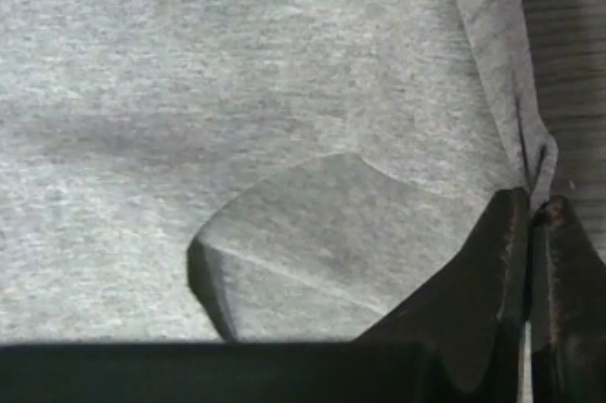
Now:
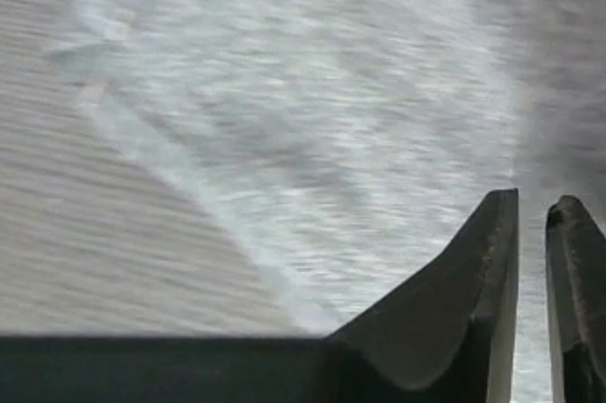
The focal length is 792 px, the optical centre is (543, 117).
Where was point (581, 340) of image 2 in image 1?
on the gripper
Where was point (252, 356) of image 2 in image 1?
on the gripper
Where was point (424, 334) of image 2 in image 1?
on the gripper
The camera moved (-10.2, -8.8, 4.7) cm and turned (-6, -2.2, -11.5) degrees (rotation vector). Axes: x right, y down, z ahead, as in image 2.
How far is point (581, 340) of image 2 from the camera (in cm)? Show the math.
In image 1: it moves with the camera, so can't triangulate
Depth ≈ 8.0 cm
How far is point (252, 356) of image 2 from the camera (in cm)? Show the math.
In image 1: it moves with the camera, so can't triangulate
Depth ≈ 3.4 cm
